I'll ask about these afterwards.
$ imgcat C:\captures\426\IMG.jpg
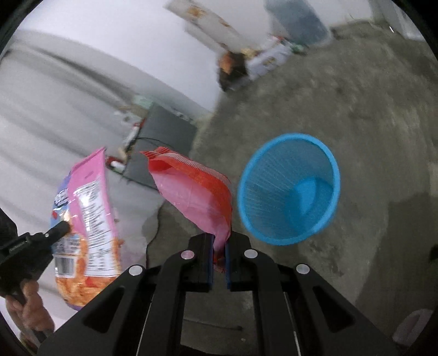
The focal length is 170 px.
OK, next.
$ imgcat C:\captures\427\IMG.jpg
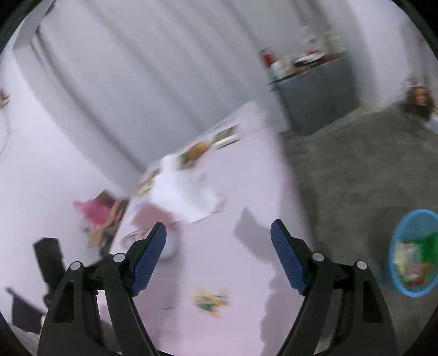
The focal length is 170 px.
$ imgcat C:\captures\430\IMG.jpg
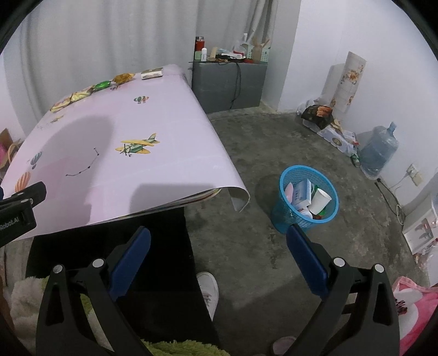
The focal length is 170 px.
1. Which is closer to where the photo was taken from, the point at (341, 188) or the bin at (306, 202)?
The bin at (306, 202)
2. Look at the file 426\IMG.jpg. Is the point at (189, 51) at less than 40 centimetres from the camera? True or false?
False
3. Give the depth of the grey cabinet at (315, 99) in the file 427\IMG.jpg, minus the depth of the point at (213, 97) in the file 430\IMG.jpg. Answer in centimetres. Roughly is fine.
-34 centimetres
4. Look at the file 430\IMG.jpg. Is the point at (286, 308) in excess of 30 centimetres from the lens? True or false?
True
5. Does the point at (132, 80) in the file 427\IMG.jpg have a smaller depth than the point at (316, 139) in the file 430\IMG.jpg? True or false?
True
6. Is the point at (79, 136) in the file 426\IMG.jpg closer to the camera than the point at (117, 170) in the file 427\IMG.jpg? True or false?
True
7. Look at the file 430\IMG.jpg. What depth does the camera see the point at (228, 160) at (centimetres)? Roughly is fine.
23 centimetres
